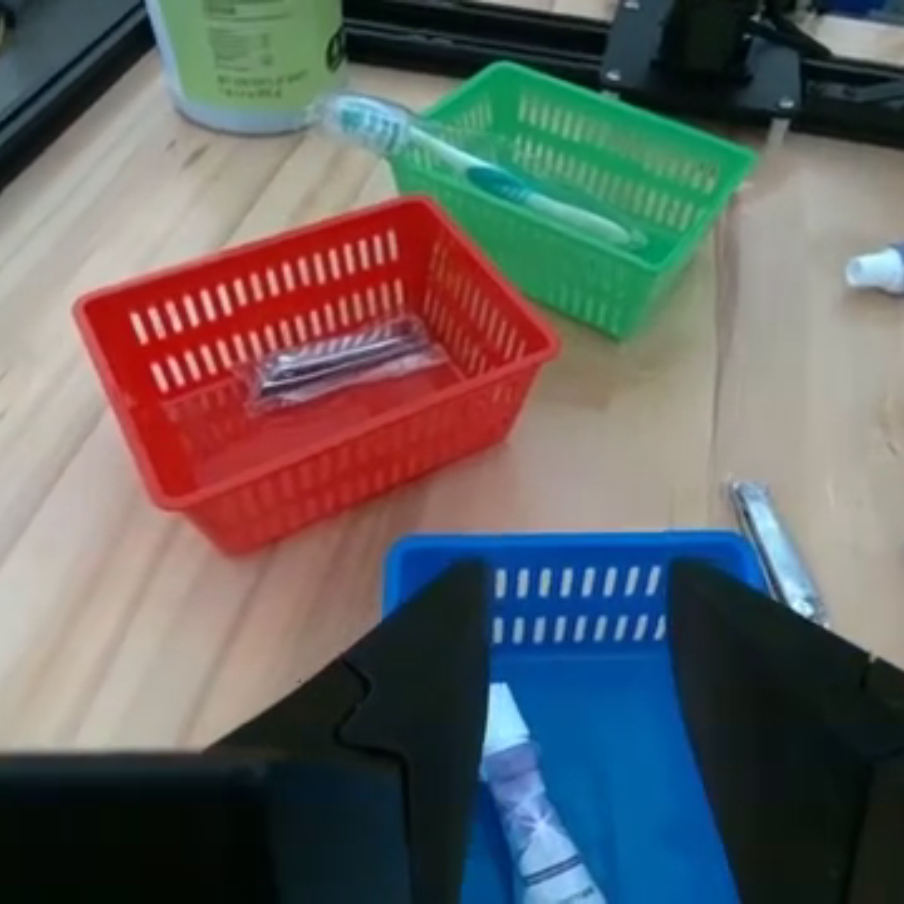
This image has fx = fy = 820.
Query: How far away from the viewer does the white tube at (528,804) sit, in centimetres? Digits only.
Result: 22.7
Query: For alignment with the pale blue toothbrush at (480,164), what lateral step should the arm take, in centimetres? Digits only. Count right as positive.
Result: -2.5
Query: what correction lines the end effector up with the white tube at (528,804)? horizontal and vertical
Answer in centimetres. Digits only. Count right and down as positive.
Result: [-0.5, 11.3]
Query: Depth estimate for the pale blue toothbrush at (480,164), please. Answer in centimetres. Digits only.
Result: 38.4
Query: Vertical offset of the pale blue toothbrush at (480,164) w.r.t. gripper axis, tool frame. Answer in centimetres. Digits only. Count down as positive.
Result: -5.5
